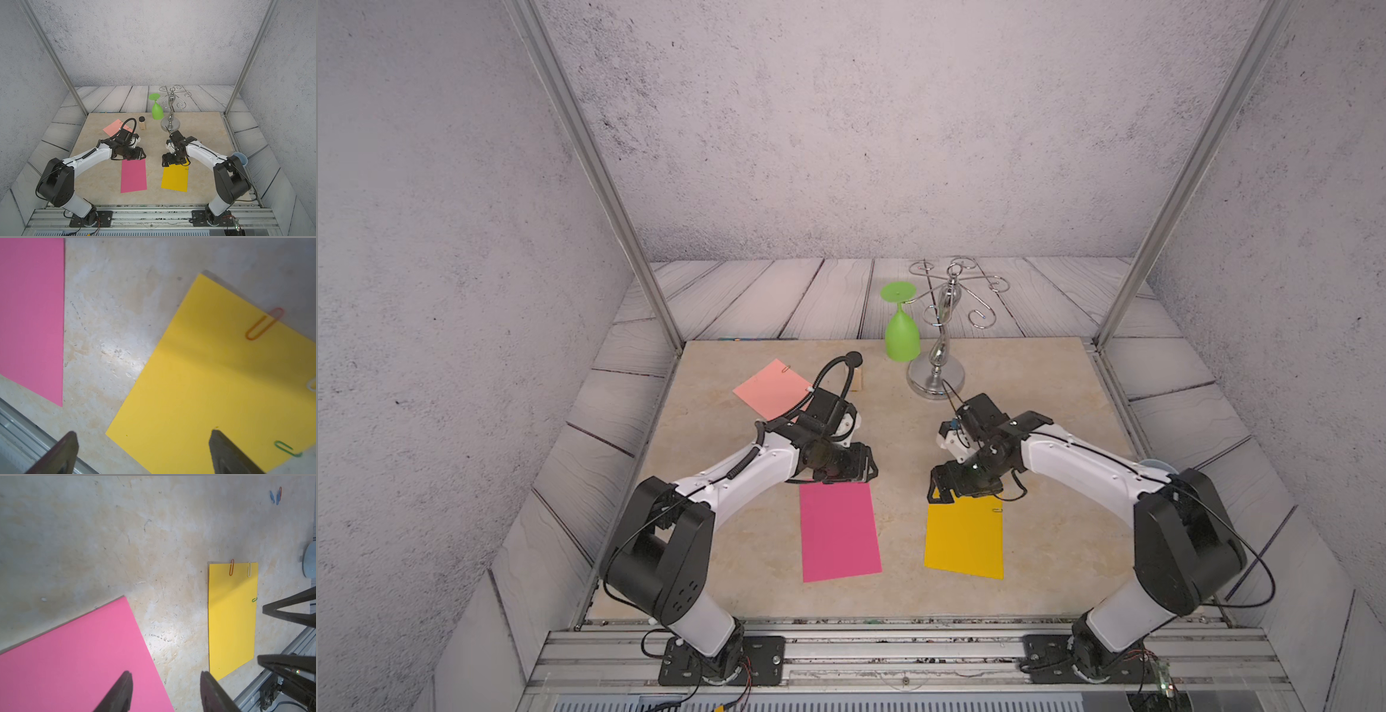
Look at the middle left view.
Prompt: Q: in the gripper frame, how should the end effector translate to align with the red paperclip seen at x=264, y=324?
Response: Right: 8.9 centimeters, up: 5.2 centimeters.

Prompt: Along the tool's pointing axis, how far past the tip is the red paperclip seen at x=264, y=324?
Response: 4.7 centimeters.

